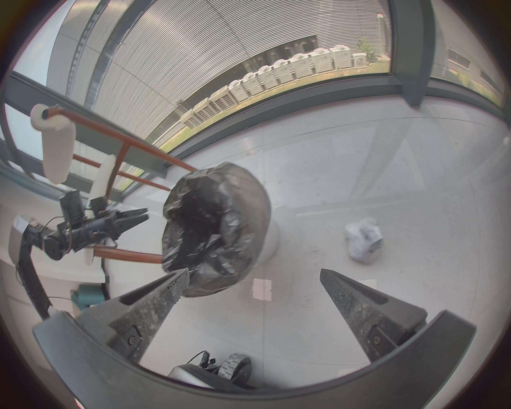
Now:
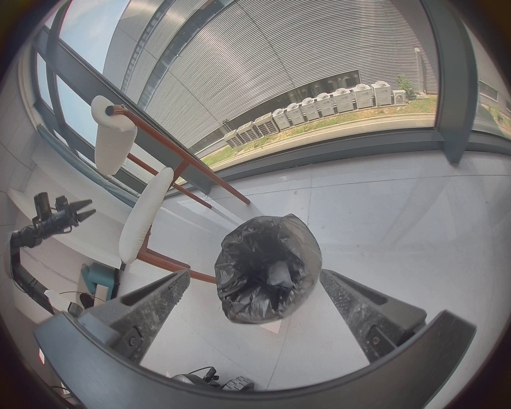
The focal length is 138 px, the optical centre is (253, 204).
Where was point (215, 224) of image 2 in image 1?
hidden
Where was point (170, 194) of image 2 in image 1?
[131, 189]
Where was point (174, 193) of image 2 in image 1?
[134, 187]
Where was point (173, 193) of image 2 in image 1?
[134, 186]
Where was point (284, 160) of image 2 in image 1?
[233, 124]
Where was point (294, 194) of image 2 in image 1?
[247, 156]
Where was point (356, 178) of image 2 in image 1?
[309, 128]
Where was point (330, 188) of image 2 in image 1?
[283, 143]
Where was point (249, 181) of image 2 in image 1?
[202, 153]
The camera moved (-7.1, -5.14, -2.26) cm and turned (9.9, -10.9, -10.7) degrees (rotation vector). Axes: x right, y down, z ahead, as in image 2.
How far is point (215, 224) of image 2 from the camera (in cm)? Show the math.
Match in image 1: hidden, so can't triangulate
Depth ≈ 83.1 cm
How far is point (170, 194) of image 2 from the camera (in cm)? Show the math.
Match in image 1: (131, 189)
Lens distortion: too large to triangulate
Depth ≈ 161.5 cm
